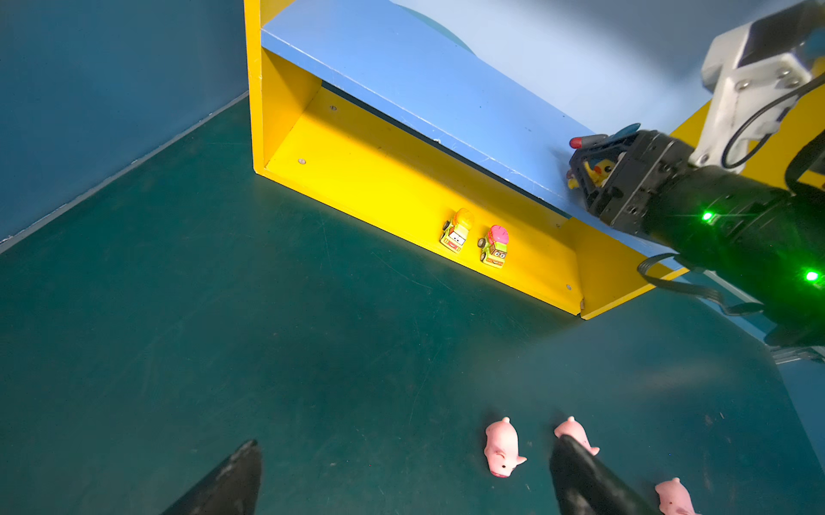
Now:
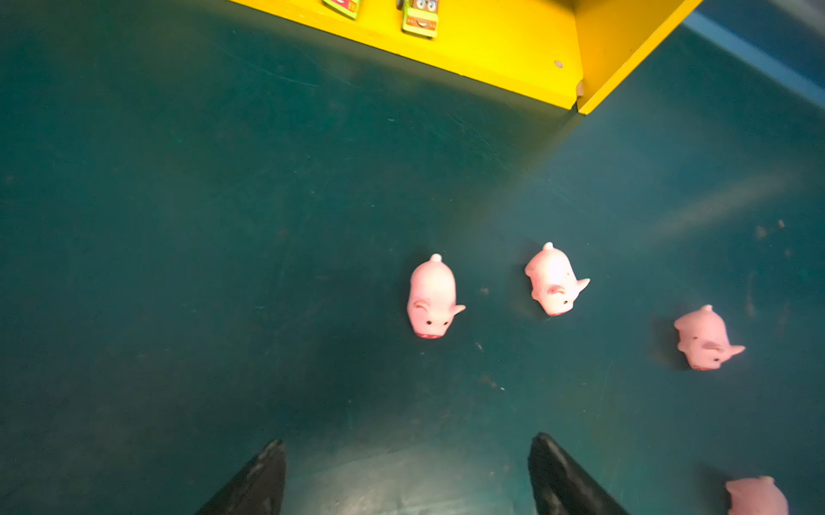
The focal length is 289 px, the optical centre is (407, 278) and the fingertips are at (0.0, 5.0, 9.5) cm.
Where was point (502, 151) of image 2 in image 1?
[537, 341]
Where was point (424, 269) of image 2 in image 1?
[500, 426]
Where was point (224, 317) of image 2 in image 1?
[379, 442]
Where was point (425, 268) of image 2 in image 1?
[500, 426]
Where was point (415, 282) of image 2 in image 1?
[494, 435]
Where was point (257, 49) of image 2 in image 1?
[401, 262]
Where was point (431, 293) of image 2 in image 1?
[506, 445]
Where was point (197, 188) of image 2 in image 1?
[367, 350]
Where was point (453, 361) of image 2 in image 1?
[512, 496]
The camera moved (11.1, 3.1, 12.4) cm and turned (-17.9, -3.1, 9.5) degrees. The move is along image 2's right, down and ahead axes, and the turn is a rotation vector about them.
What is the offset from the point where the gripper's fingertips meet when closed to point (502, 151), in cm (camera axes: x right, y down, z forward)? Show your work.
Match in image 1: (537, 341)
Lens distortion: small, but non-square pixels can throw off triangulation
Depth ≈ 25.1 cm
Right of the camera ≈ 8.3 cm
Down from the camera ≈ -10.3 cm
Offset = (right, down, depth) − fingertips = (8.3, -10.3, 25.1) − (0.0, 5.0, 9.5) = (8.3, -15.3, 15.6) cm
Would closing now pinch that exact spot? no
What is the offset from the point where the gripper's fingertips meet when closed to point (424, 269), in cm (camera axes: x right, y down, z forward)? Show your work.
Match in image 1: (500, 426)
Lens distortion: small
With the camera's turn undone = (500, 426) rotated by (17.9, 3.1, -9.5) degrees = (523, 310)
Disparity in x = 523 − 424 = 99 px
Pixels from centre = 523 − 407 = 116 px
Depth = (focal length × move right − pixels from centre × move ahead) ÷ disparity = (289 × 11.1 − 116 × 12.4) ÷ 99 = (3207.9 − 1438.4) ÷ 99 = 1769.5 ÷ 99 = 17.9 cm
Right of the camera = (x − centre x) × depth ÷ focal length = (424 − 407) × 17.9 ÷ 289 = 1.1 cm
Down from the camera = (y − centre y) × depth ÷ focal length = (269 − 278) × 17.9 ÷ 289 = -0.6 cm
Offset = (right, down, depth) − fingertips = (1.1, -0.6, 17.9) − (0.0, 5.0, 9.5) = (1.1, -5.6, 8.4) cm
Would closing now pinch that exact spot? no
